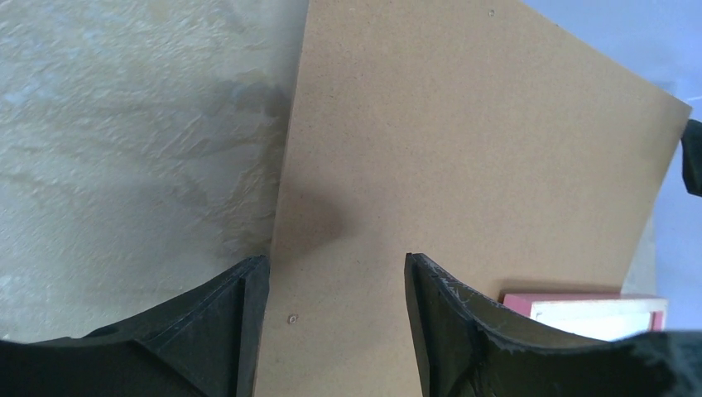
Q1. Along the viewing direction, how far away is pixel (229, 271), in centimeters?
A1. 11.9cm

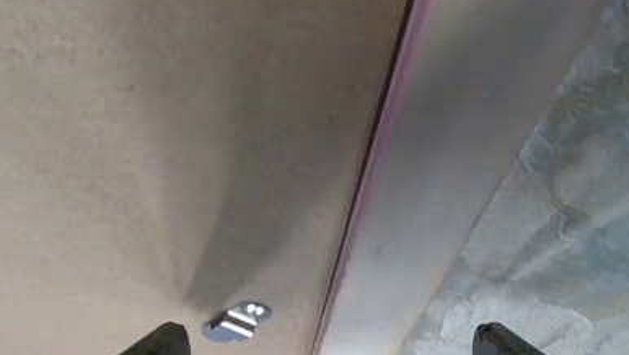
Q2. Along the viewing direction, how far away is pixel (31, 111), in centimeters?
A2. 11.3cm

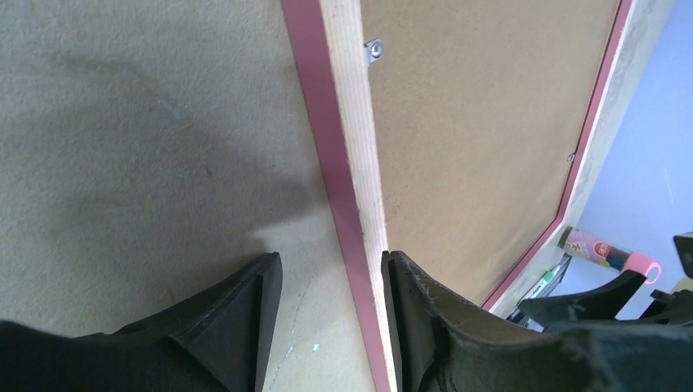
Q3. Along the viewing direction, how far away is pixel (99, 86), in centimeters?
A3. 8.8cm

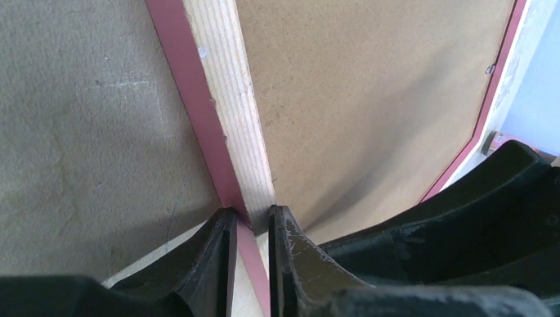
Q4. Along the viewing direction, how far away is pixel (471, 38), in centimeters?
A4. 31.2cm

